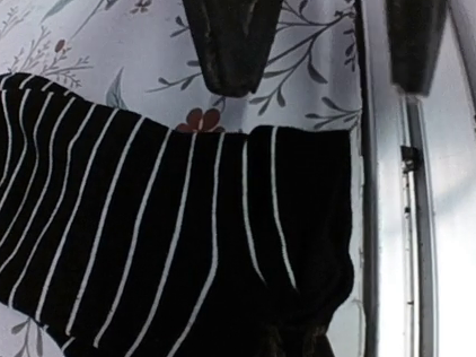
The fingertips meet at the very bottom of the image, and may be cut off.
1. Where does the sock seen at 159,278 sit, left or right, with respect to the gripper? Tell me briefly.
Left, I think.
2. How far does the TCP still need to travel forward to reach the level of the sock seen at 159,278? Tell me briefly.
About 1.6 cm.
